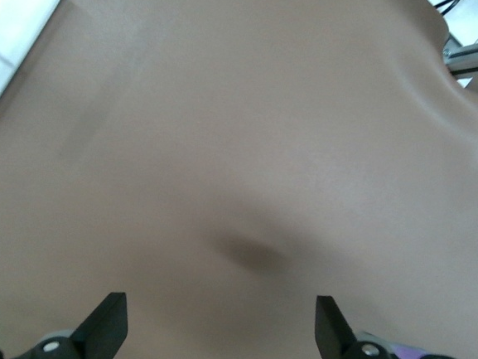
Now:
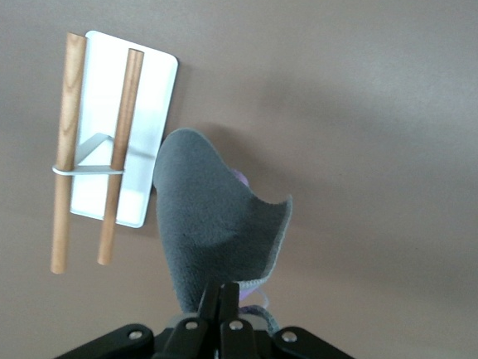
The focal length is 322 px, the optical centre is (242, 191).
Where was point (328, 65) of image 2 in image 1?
[185, 47]
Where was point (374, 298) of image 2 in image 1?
[186, 281]
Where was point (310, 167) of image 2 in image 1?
[152, 127]
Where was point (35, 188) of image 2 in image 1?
out of view
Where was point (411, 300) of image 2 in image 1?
[219, 295]
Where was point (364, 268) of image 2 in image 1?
[182, 245]
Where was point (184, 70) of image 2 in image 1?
[65, 4]
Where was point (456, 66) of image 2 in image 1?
[283, 88]
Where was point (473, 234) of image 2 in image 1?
[282, 242]
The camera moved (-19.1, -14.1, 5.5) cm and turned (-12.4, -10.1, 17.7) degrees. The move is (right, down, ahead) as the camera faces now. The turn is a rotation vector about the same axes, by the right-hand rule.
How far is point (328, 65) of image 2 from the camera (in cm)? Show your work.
Same point in image 1: (185, 47)
Lens distortion: small
Corrected for the turn = (185, 47) rotated by (12.4, 10.1, -17.7) degrees = (182, -21)
Shift in x = 182 - 328 = -146 px
Pixels from centre = 182 - 242 = -60 px
Depth = (focal length · move right - pixels from centre · move ahead) / shift = (322 · (-19.1) - (-60) · 5.5) / (-146) = (-6150.2 - (-330)) / (-146) = -5820.2 / (-146) = 39.9 cm
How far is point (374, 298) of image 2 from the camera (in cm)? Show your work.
Same point in image 1: (186, 281)
Lens distortion: small
Corrected for the turn = (186, 281) rotated by (12.4, 10.1, -17.7) degrees = (262, 213)
Shift in x = 262 - 374 = -112 px
Pixels from centre = 262 - 242 = 20 px
Depth = (focal length · move right - pixels from centre · move ahead) / shift = (322 · (-19.1) - 20 · 5.5) / (-112) = (-6150.2 - 110) / (-112) = -6260.2 / (-112) = 55.9 cm
